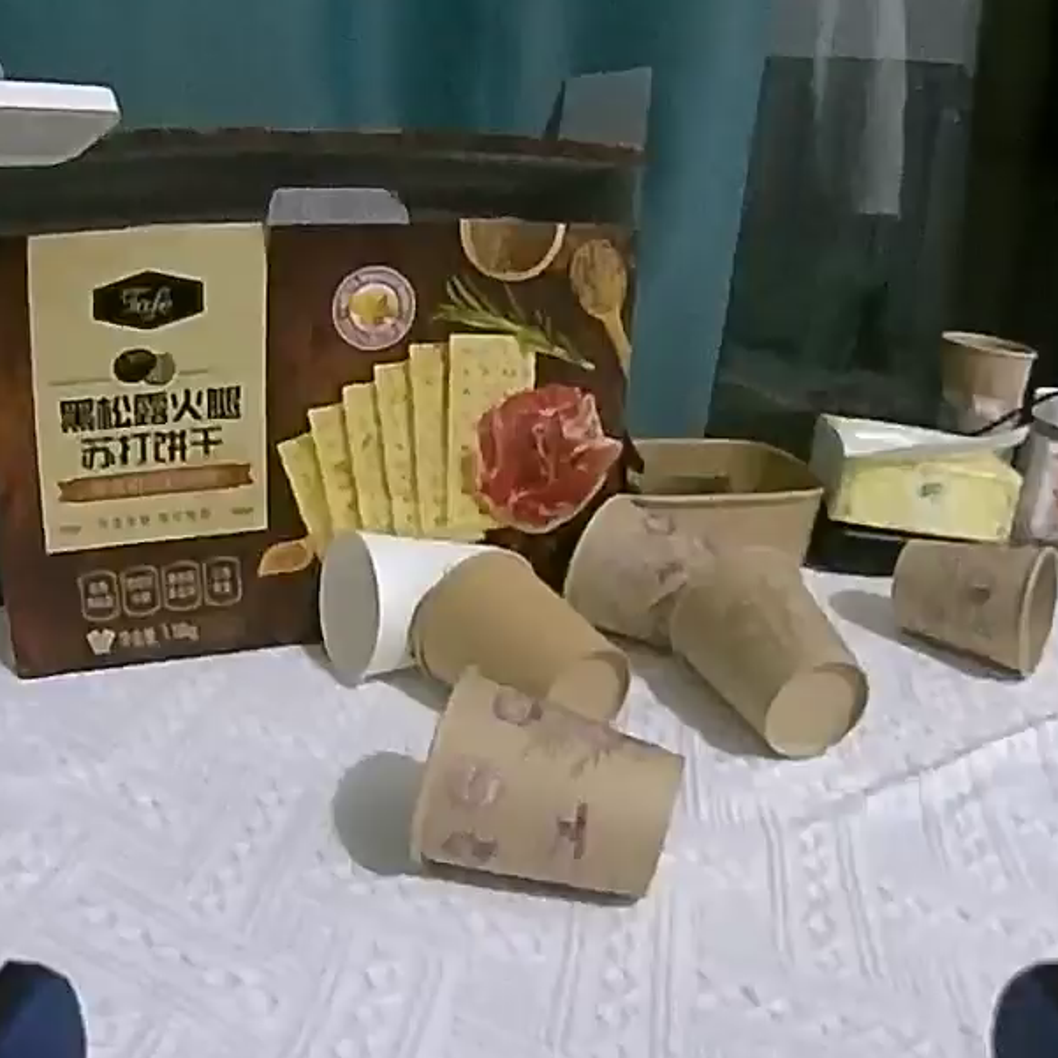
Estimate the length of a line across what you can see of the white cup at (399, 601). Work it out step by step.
True span ≈ 6.1 cm
Opposite edges: (392, 669), (407, 538)
Span in pixels = sqrt((407 - 392)^2 + (669 - 538)^2) = 132 px
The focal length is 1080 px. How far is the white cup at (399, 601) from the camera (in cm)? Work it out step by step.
Distance from the camera = focal length * true span / span in pixels = 1080 * 6.1 / 132 = 49.9 cm
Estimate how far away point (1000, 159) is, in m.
1.20
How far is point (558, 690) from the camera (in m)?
0.45
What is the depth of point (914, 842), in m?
0.42
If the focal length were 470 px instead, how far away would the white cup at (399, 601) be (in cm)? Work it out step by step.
Distance from the camera = focal length * true span / span in pixels = 470 * 6.1 / 132 = 21.7 cm
